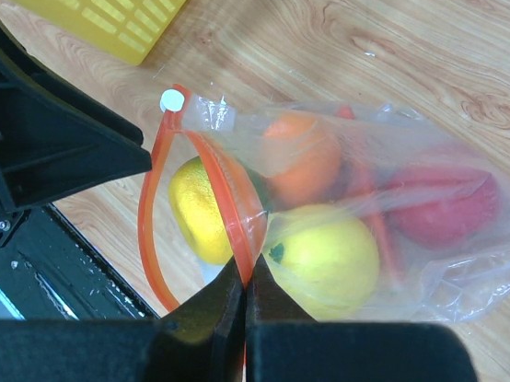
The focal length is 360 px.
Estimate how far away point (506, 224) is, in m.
0.30
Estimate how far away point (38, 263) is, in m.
0.44
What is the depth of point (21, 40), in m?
0.48
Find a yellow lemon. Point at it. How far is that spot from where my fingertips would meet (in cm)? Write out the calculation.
Where the fingertips would meet: pixel (248, 261), depth ≈ 14.9 cm
Yellow lemon: pixel (191, 198), depth ≈ 21.9 cm
Forward = object depth - fingertip depth = 21.9 - 14.9 = 7.0 cm
Right of the fingertips ≈ -3.8 cm
Down from the fingertips ≈ -2.9 cm
Total distance = sqrt(forward^2 + right^2 + down^2) = sqrt(7.0^2 + (-3.8)^2 + (-2.9)^2) = 8.5 cm
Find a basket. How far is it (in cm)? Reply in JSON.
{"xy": [124, 25], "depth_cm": 35.9}
